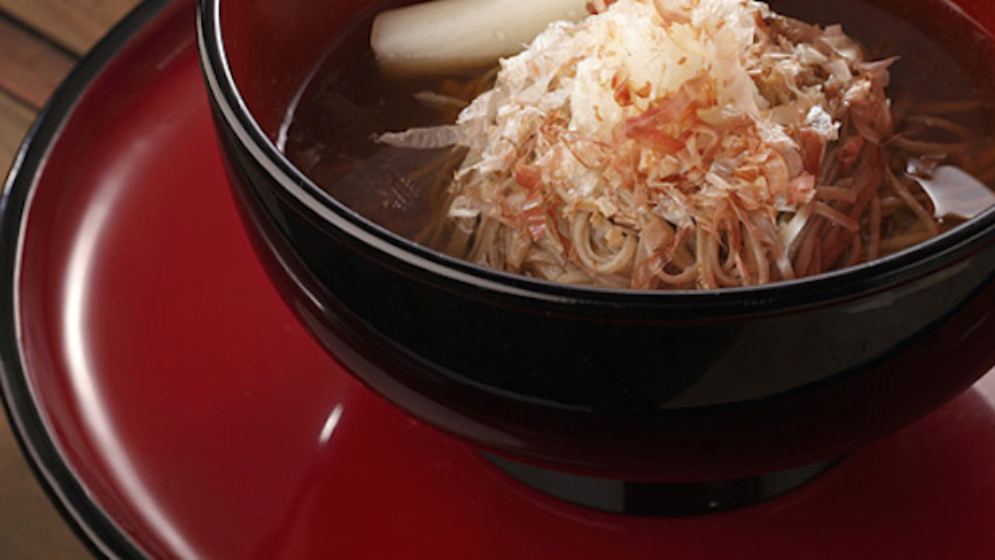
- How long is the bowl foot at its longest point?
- ~5.7 centimetres.
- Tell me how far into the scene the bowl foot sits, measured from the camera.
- ~39.3 centimetres.
